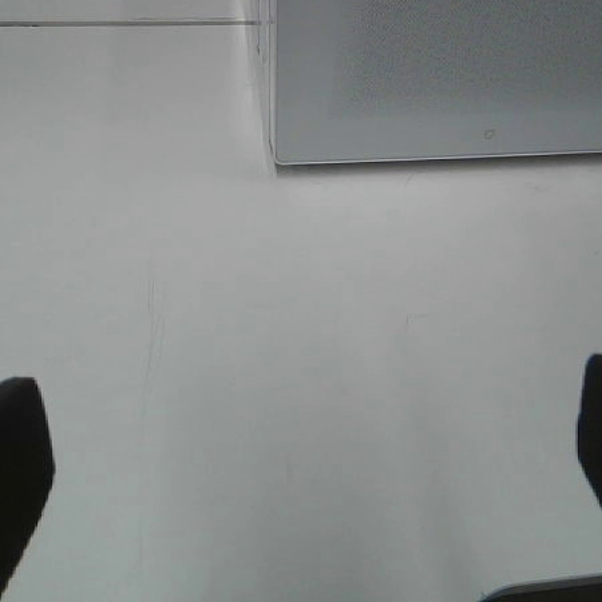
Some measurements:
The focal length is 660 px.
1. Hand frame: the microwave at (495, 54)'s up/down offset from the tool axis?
Up 3.6 cm
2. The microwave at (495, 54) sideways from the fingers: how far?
Right 13.3 cm
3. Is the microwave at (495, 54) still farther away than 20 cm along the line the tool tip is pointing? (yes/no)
Yes
